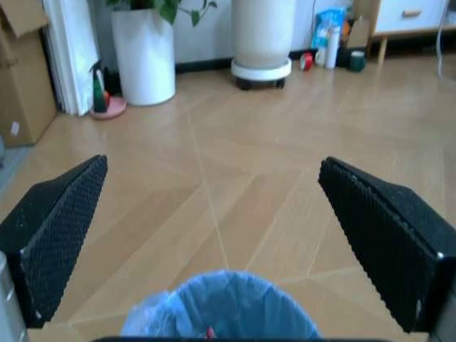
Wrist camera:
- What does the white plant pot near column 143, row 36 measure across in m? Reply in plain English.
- About 0.34 metres, judging by the image.
